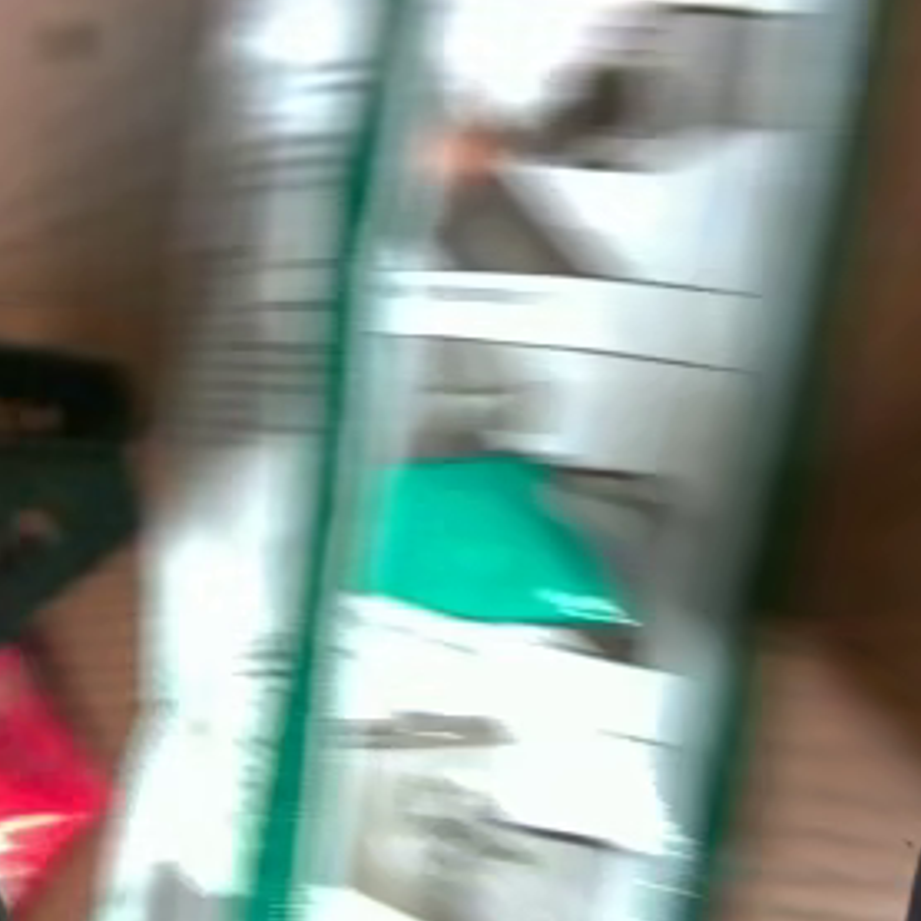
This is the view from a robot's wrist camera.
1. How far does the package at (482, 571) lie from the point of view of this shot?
14.4 centimeters.
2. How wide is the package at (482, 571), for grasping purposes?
2.2 centimeters.
